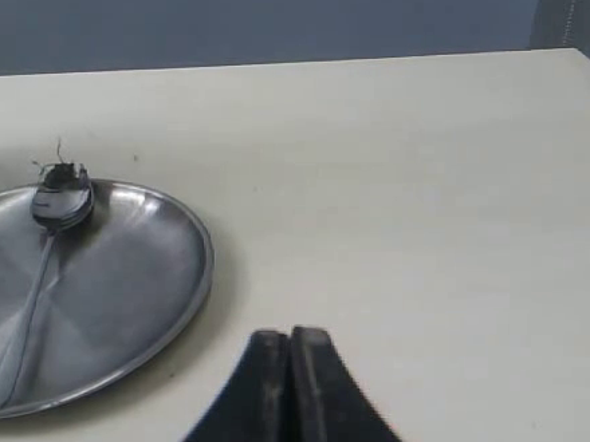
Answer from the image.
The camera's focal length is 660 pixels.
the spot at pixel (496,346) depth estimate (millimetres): 362
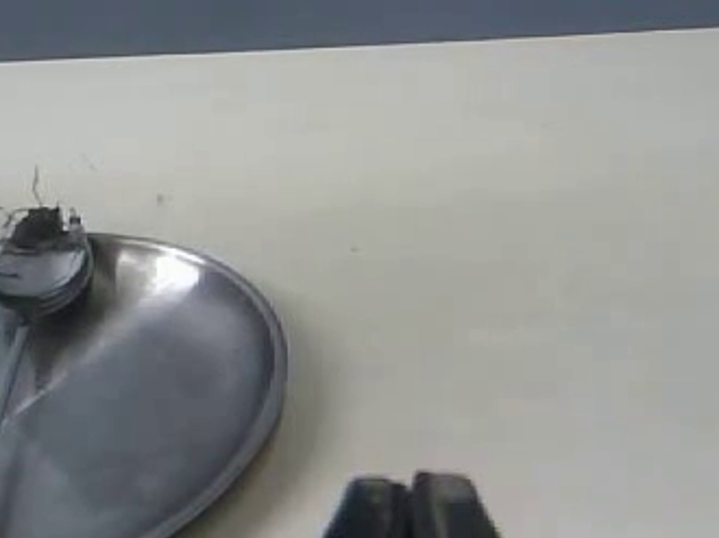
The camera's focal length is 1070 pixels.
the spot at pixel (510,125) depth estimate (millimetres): 581
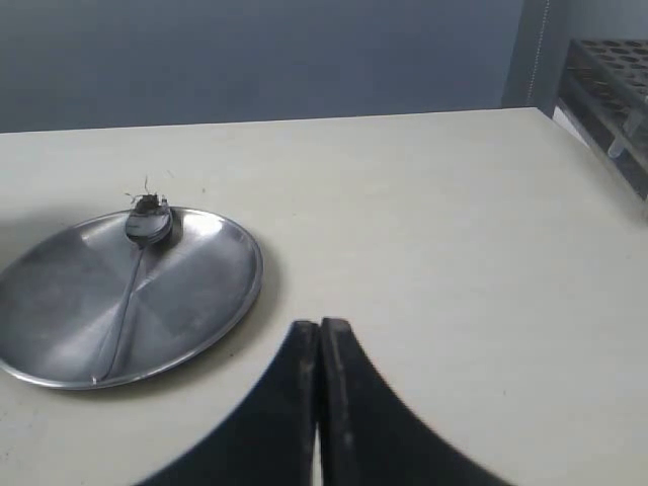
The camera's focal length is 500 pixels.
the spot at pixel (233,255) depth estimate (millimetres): 419
